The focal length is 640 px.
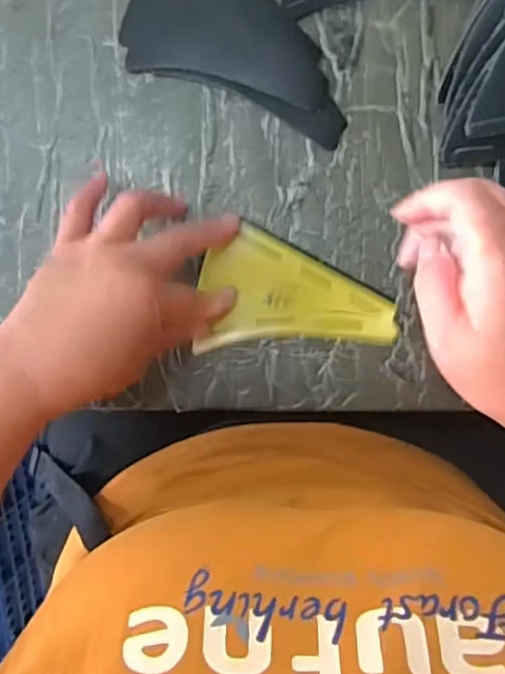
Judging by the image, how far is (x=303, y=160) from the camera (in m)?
0.407

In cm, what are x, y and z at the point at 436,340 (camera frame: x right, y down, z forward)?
(8.7, 0.2, 30.9)

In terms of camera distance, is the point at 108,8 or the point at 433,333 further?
the point at 108,8

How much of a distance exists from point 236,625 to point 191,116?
0.990ft

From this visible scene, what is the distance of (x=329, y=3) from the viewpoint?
0.403m

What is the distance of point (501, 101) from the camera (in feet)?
1.206

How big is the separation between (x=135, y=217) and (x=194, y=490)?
184 millimetres

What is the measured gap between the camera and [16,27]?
0.407m

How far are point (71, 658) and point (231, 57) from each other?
0.346 metres

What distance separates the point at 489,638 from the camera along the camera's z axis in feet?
0.813

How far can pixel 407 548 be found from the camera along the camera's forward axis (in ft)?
0.928

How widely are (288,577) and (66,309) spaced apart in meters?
0.177

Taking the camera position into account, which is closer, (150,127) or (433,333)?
(433,333)

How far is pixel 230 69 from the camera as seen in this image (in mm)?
404

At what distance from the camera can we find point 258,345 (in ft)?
1.347

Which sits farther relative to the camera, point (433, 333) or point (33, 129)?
point (33, 129)

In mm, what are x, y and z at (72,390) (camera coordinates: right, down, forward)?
(-96, 29, 335)

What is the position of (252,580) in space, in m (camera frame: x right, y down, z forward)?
(0.000, 0.103, 0.268)

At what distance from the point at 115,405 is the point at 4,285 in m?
0.108

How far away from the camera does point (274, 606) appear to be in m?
0.260

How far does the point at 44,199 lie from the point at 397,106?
0.763 feet
